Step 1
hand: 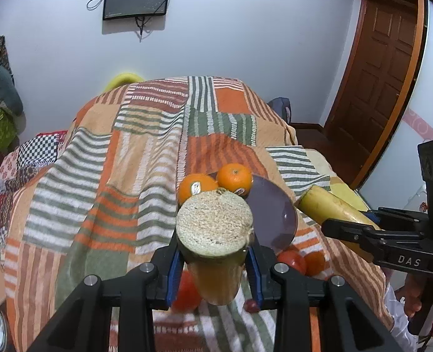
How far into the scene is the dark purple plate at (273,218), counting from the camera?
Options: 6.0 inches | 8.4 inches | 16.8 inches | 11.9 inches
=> 11.9 inches
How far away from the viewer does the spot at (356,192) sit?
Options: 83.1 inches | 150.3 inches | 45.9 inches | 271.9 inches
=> 45.9 inches
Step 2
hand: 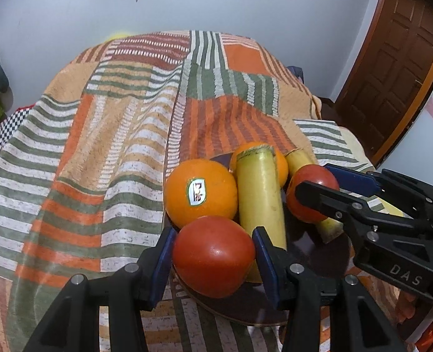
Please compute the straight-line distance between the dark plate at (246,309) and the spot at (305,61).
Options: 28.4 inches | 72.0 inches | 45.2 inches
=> 72.0 inches
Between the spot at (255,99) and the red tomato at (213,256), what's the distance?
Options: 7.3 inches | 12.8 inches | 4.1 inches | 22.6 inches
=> 12.8 inches
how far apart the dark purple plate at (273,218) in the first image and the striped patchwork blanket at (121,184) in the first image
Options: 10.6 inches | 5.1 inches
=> 10.6 inches
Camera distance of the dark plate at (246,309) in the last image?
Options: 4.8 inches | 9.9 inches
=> 4.8 inches
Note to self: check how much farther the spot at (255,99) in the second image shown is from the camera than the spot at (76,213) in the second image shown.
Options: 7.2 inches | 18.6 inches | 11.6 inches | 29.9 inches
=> 7.2 inches
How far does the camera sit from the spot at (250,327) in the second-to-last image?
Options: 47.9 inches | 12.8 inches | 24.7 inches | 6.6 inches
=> 6.6 inches
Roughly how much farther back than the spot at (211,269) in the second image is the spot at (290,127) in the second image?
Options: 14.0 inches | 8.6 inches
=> 8.6 inches
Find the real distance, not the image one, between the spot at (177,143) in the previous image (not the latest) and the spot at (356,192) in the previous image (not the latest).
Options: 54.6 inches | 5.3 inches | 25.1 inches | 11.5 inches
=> 54.6 inches
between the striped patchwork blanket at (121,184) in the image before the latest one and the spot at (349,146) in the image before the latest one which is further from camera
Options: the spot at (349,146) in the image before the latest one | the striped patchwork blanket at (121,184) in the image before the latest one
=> the spot at (349,146) in the image before the latest one
